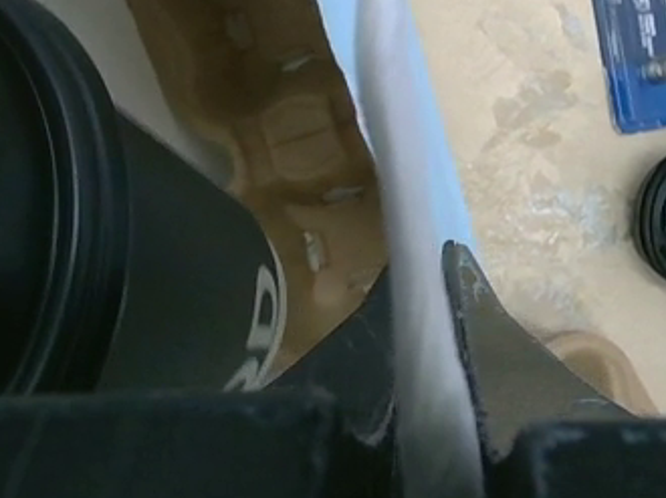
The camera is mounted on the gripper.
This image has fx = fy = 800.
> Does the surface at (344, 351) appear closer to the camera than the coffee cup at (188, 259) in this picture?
Yep.
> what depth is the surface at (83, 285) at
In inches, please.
I'd estimate 4 in.
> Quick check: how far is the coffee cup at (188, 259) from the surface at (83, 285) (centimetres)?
That's roughly 3 cm.
